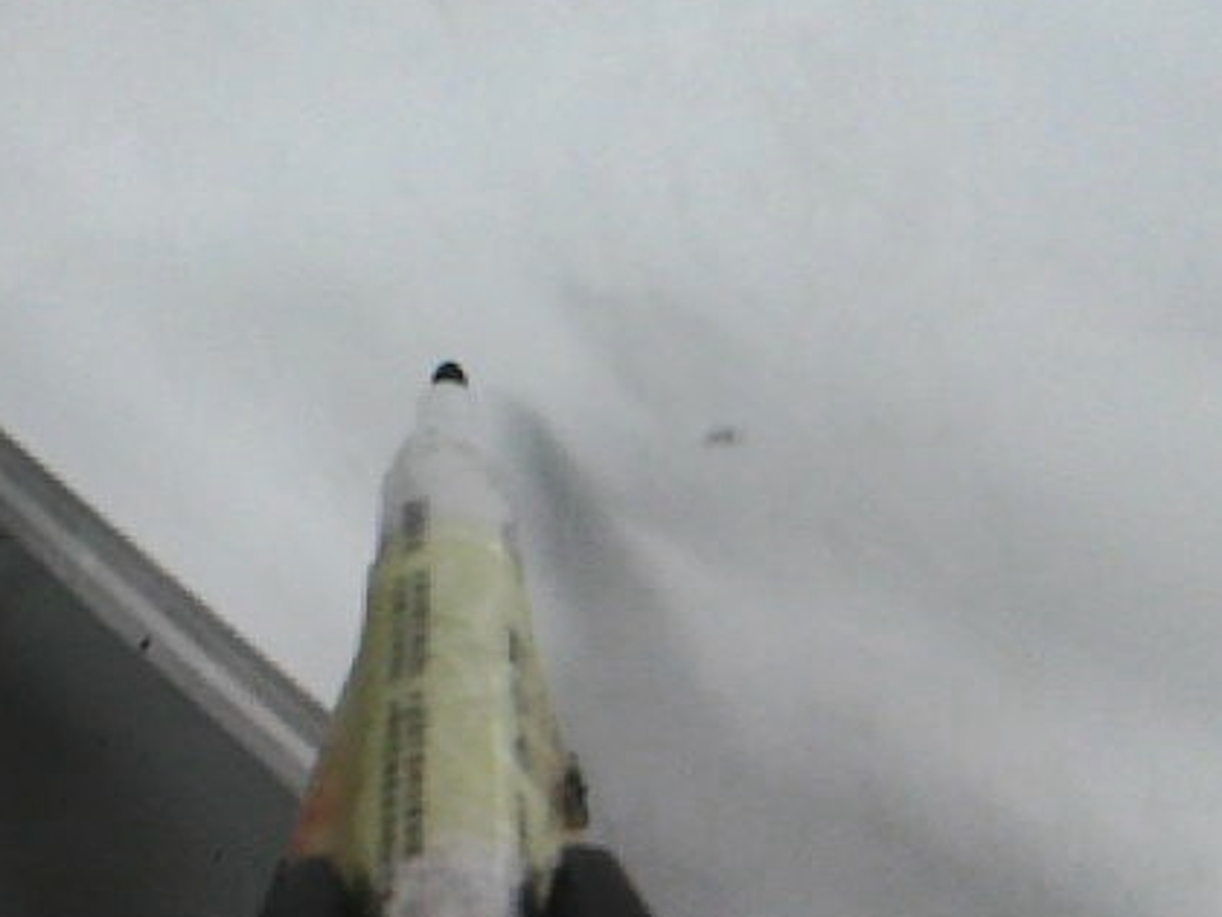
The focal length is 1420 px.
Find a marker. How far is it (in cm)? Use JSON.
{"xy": [434, 799], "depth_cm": 11.8}
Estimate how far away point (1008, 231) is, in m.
0.16
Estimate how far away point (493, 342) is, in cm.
20.8
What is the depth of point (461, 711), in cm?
12.6
